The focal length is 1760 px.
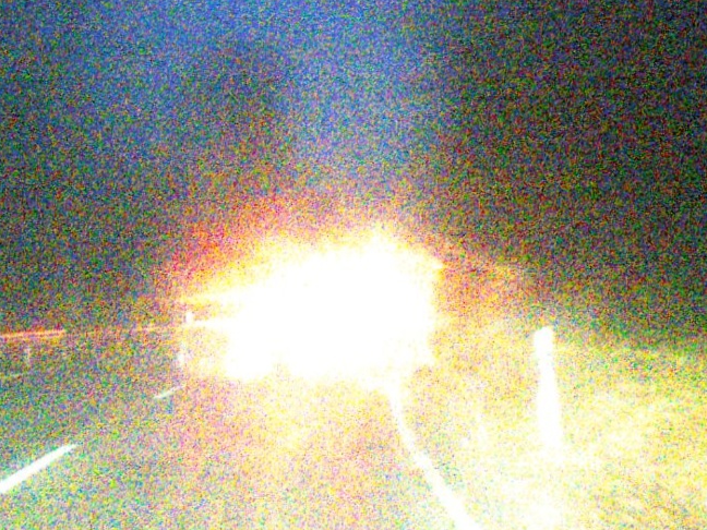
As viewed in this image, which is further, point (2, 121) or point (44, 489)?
point (2, 121)

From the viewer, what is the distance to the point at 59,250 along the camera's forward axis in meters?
59.6

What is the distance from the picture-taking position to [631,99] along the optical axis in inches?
1392

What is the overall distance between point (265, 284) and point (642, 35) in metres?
7.69

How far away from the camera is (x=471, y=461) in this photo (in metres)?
15.3

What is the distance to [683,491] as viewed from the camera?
11.8 metres

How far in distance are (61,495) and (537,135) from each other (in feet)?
119

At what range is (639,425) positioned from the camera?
1517cm

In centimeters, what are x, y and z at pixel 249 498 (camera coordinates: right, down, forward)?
(-78, 167, 1319)

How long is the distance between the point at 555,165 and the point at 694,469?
116 ft

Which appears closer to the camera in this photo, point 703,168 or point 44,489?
point 44,489

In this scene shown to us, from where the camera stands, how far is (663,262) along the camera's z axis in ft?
107

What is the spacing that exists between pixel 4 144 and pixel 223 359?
17.4 m

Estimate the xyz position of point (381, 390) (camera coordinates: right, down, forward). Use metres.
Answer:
(0.49, 2.12, 31.19)

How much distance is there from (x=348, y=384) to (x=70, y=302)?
29981 millimetres

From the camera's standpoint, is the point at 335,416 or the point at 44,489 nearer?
the point at 44,489

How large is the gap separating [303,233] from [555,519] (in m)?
20.4

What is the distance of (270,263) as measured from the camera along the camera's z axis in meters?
31.2

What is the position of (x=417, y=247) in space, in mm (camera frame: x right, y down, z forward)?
(1120, -293, 31184)

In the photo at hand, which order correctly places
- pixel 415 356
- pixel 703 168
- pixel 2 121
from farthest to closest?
pixel 2 121, pixel 415 356, pixel 703 168

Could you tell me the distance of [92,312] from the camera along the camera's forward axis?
59818mm

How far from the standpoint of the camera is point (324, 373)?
3117 cm

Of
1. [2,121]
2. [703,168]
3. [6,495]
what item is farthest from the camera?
[2,121]
